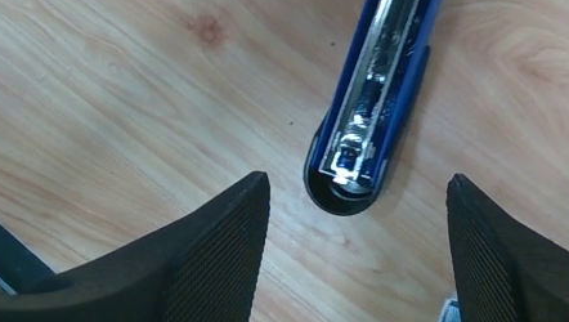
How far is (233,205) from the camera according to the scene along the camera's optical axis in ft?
0.392

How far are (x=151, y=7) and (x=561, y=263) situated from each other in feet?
0.654

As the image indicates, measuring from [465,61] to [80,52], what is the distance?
0.159 m

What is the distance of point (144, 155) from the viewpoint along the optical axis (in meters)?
0.235

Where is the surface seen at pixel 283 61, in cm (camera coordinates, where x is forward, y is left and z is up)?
(21.8, 0.0, 3.9)

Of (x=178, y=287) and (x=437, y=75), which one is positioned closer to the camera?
(x=178, y=287)

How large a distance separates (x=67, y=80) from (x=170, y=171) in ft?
0.201

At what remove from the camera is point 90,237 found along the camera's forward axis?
241 mm

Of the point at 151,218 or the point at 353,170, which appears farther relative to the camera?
the point at 151,218

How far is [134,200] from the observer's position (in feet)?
0.773

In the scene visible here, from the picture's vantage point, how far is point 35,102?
0.251m

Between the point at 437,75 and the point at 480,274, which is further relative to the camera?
the point at 437,75

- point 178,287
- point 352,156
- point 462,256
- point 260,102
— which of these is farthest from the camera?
point 260,102

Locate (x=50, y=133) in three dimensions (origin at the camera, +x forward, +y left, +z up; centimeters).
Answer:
(24.9, 9.5, 1.2)

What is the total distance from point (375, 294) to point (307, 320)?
2.8cm

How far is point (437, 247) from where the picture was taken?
0.198m

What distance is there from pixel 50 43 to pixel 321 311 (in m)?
0.159

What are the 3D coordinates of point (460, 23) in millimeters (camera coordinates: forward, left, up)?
(196, -66, 51)

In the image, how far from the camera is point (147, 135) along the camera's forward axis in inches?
9.25

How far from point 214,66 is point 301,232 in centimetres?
7.5

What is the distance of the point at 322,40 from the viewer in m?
0.213

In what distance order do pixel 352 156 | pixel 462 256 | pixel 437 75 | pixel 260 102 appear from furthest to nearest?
pixel 260 102, pixel 437 75, pixel 352 156, pixel 462 256

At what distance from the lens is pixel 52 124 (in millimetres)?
249
